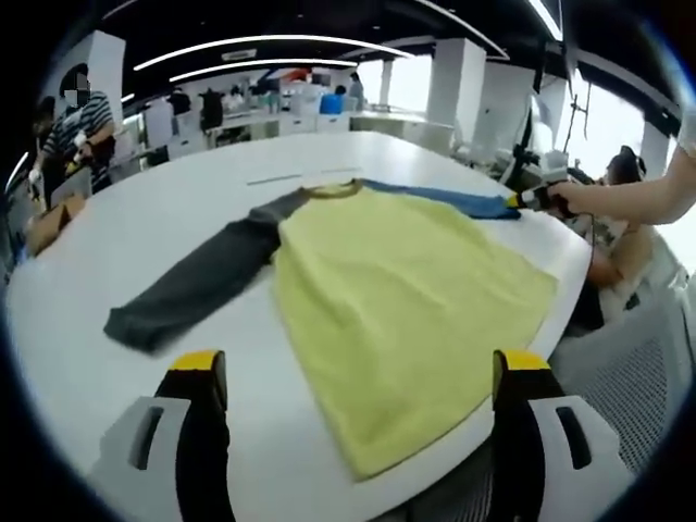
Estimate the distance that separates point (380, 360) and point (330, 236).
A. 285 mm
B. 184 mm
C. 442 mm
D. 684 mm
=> B
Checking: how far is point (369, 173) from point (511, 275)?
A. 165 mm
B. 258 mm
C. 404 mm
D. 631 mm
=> C
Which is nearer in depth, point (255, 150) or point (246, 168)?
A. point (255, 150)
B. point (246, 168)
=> B
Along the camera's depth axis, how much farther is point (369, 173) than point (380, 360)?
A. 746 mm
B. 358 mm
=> B
